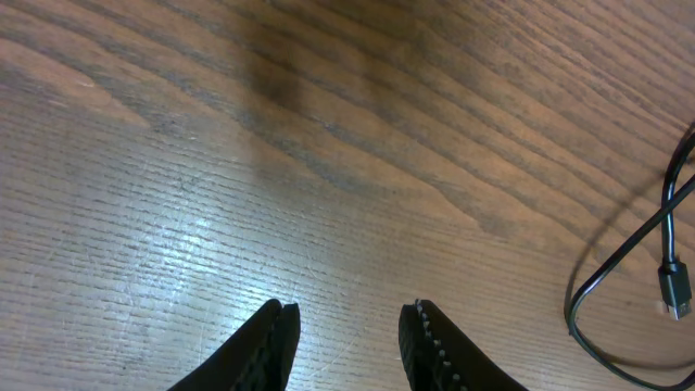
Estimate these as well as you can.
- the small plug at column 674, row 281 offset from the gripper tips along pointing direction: 10.7 cm.
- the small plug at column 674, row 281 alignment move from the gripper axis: 20.9 cm right, 7.6 cm down.
